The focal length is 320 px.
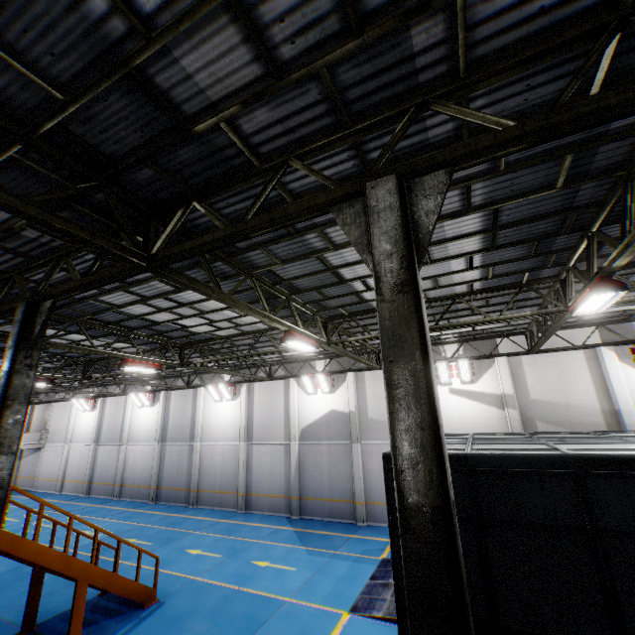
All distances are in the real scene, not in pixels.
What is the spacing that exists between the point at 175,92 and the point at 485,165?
457 cm

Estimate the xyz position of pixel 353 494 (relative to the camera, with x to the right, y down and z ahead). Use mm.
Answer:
(1985, 9709, 17406)

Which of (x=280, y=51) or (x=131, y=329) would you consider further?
(x=131, y=329)

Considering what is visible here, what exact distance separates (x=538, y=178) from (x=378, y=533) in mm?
16362

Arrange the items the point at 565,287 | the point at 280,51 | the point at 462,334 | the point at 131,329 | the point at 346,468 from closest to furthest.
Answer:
the point at 280,51
the point at 565,287
the point at 131,329
the point at 462,334
the point at 346,468

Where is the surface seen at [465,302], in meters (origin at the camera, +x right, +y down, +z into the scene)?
(4.80, -0.50, 10.27)

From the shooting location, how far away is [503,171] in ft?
16.8

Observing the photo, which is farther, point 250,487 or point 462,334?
point 250,487

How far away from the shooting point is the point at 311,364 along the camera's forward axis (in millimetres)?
20641

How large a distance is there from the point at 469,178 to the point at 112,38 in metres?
5.11

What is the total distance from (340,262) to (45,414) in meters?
39.2

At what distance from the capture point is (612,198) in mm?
5746

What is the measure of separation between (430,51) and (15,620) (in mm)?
16971

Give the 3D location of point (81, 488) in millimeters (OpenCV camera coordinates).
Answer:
(-20027, 14546, 26984)

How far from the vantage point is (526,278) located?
9.30 m

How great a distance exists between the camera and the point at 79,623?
8422 millimetres

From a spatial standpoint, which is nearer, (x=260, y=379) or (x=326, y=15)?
(x=326, y=15)

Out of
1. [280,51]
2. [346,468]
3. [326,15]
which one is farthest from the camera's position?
[346,468]

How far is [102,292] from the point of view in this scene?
30.3 ft

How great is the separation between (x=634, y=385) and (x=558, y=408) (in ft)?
9.87

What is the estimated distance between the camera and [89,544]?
15.6m

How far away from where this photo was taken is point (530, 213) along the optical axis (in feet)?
20.9

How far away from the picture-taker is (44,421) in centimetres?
3228
